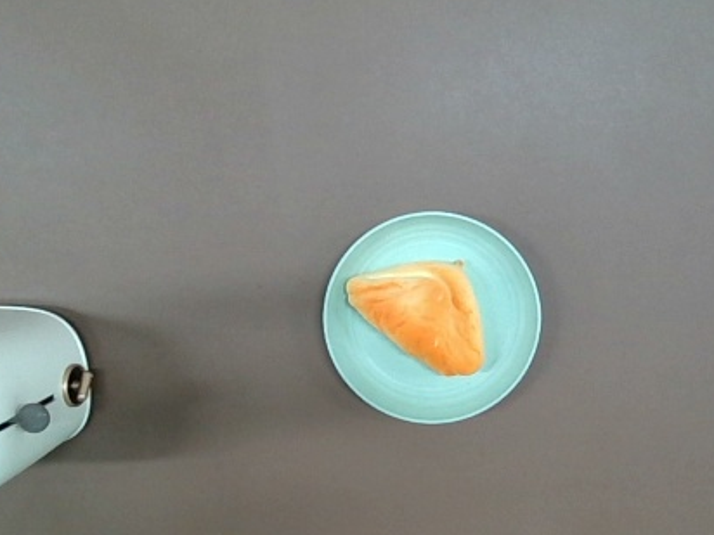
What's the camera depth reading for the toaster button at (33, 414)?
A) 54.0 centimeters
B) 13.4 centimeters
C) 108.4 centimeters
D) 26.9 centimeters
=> A
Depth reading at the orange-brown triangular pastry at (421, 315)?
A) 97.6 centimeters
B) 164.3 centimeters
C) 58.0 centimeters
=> C
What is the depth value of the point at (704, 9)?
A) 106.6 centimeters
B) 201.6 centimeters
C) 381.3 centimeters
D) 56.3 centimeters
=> D
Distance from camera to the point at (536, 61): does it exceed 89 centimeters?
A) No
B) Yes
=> A
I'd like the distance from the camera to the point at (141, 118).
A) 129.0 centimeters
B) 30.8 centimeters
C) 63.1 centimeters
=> C
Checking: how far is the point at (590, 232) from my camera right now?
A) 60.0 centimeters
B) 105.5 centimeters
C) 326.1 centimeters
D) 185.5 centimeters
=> A
